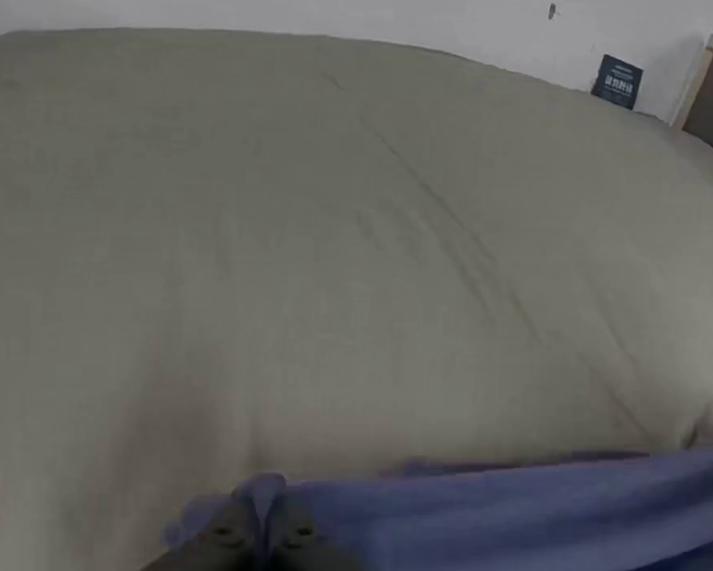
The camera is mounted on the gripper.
nearest pick (pixel <157, 232>, pixel <2, 310>)	pixel <2, 310>
depth to pixel <104, 487>	7.6 inches
pixel <494, 414> depth estimate	11.2 inches
pixel <595, 71> z distance from camera	46.3 inches
